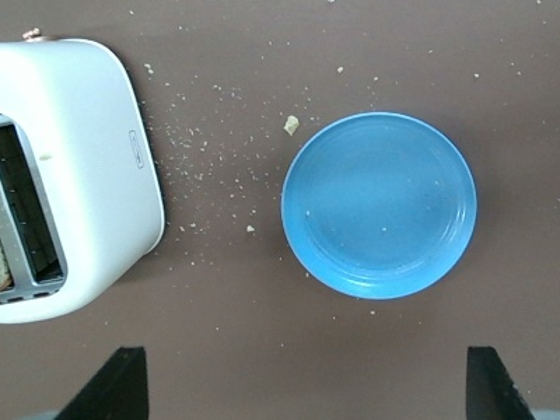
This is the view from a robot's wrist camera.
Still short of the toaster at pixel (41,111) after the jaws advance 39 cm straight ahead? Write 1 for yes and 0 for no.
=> 0
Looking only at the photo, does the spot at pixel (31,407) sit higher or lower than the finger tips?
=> Lower.
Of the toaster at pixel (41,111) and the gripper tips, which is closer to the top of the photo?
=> The toaster at pixel (41,111).
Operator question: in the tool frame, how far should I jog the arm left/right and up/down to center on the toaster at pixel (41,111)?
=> Left: 21.5 cm and up: 7.2 cm.
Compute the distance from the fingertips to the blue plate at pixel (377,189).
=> 40.1 cm.
